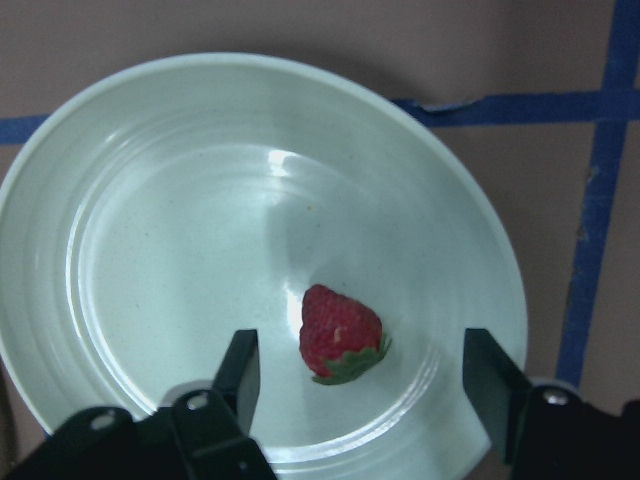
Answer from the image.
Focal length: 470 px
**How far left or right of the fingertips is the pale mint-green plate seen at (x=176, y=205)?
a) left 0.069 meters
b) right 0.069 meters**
a

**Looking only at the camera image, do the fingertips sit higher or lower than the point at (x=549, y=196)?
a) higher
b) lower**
b

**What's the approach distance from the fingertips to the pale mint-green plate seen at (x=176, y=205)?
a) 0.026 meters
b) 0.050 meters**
a

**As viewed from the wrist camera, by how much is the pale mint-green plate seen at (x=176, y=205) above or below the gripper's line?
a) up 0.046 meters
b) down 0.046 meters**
a

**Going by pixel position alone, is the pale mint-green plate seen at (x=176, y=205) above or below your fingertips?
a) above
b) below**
a

